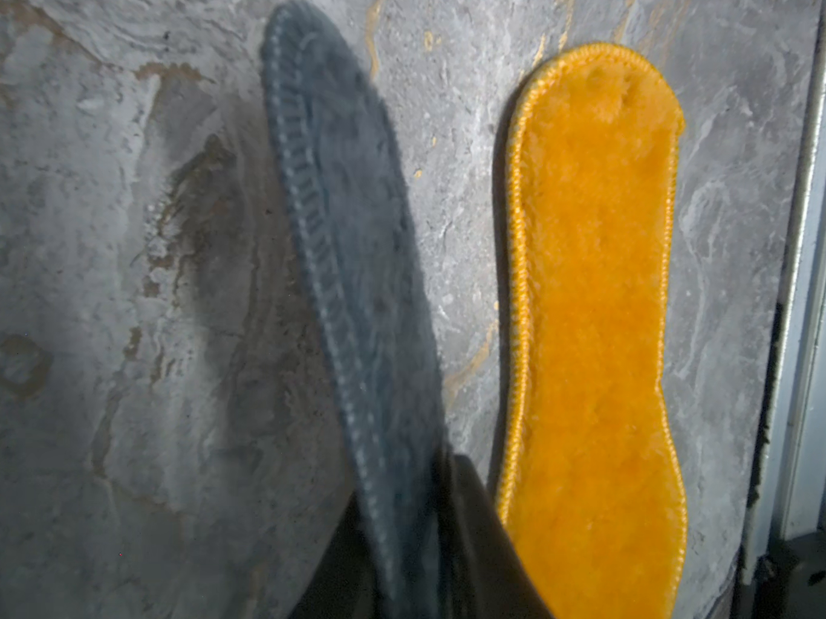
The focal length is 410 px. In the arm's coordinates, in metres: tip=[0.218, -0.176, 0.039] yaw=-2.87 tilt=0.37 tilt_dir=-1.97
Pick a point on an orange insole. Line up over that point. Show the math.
Orange insole: at (591, 499)
Where the gripper would land: (400, 403)
Offset right in the picture ≈ 0.068 m
Offset up in the picture ≈ -0.043 m
Picture right, in the arm's axes = (cos(yaw), sin(yaw)) = (cos(-2.87), sin(-2.87)) = (-0.963, -0.268)
Picture up, in the arm's axes = (-sin(yaw), cos(yaw)) = (0.268, -0.963)
Move = offset right · picture right + offset up · picture up = 0.068 · (-0.963, -0.268) + (-0.043) · (0.268, -0.963) = (-0.077, 0.023) m
Target = tip + move = (0.218, -0.176) + (-0.077, 0.023) = (0.141, -0.153) m
Distance to move = √((-0.077)² + 0.023²) = 0.080 m
Lined up already (within 0.02 m)? 0.080 ≥ 0.02, so no
